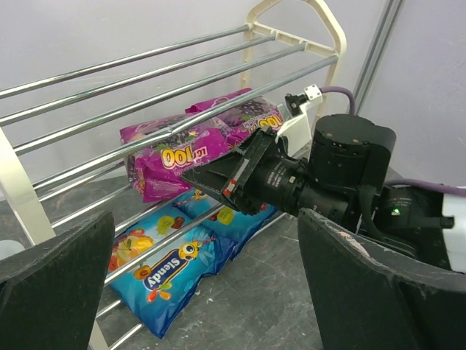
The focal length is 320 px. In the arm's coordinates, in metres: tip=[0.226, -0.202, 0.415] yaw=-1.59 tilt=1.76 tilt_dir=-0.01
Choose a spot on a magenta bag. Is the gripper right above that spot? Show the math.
Magenta bag: at (157, 165)
Where the gripper would land: below the picture
Error right in the picture ≈ -0.058 m
Error up in the picture ≈ 0.227 m
Picture right, in the arm's axes = (cos(yaw), sin(yaw)) = (cos(-1.59), sin(-1.59)) = (-0.019, -1.000)
Picture up, in the arm's axes = (-sin(yaw), cos(yaw)) = (1.000, -0.019)
Move = error right × picture right + error up × picture up = -0.058 × (-0.019, -1.000) + 0.227 × (1.000, -0.019) = (0.228, 0.054) m
Target = tip + move = (0.226, -0.202) + (0.228, 0.054) = (0.454, -0.148) m
Length of the move = √(0.228² + 0.054²) = 0.234 m
Lined up (within 0.02 m)? 0.234 ≥ 0.02, so no
